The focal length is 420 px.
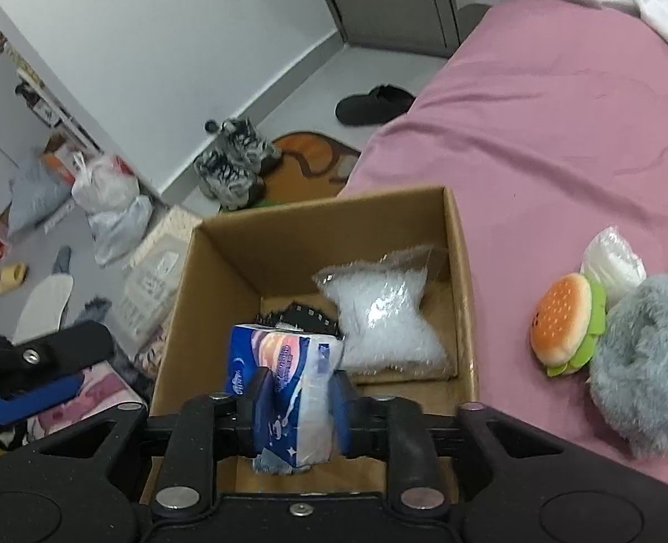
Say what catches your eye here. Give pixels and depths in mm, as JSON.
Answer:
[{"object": "cardboard box", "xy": [457, 267], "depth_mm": 172}, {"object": "upright tissue pack", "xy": [283, 378], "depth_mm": 131}]

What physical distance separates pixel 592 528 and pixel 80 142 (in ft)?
4.679

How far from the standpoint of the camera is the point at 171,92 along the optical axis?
1000 millimetres

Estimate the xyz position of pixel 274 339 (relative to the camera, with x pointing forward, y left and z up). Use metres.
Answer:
(0.138, 0.020, -0.023)

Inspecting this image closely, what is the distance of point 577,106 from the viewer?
11.68 inches

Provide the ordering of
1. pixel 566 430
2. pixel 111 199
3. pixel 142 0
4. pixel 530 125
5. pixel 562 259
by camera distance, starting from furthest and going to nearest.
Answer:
pixel 111 199, pixel 142 0, pixel 530 125, pixel 562 259, pixel 566 430

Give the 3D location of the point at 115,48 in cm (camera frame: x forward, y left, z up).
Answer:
(82.7, 53.1, 56.3)

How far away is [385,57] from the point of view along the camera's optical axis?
4.040 feet

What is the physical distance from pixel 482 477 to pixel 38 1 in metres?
1.103

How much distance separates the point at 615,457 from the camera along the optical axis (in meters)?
0.169

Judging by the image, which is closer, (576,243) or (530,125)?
(576,243)

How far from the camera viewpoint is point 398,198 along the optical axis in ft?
0.668

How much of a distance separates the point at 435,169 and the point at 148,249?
0.937m

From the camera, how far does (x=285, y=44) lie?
1194mm

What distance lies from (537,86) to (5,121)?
211.6 centimetres

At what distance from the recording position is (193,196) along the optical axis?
3.722 feet

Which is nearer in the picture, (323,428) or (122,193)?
(323,428)

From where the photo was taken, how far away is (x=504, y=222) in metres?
0.269
